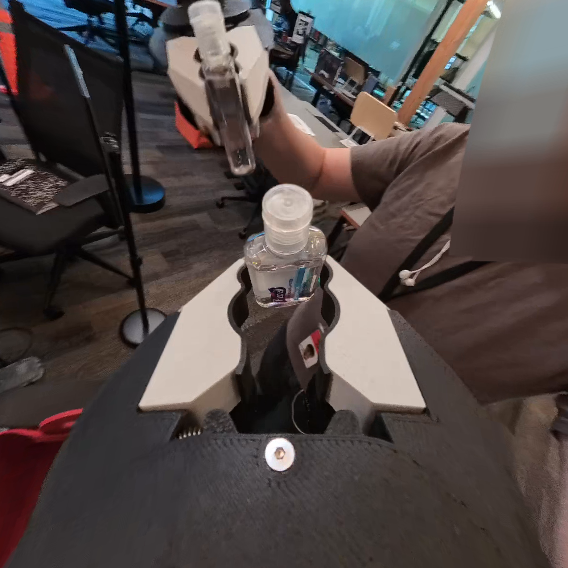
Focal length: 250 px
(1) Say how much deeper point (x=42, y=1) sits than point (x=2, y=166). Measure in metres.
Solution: Roughly 2.36 meters
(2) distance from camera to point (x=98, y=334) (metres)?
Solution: Roughly 1.29 meters
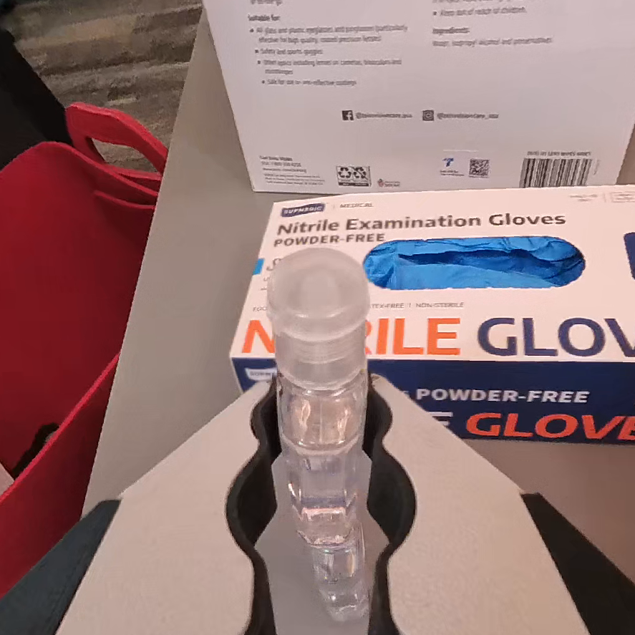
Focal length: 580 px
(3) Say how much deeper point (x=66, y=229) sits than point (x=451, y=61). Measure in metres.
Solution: Roughly 0.33 meters
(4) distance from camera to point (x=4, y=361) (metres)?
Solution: Roughly 0.64 meters
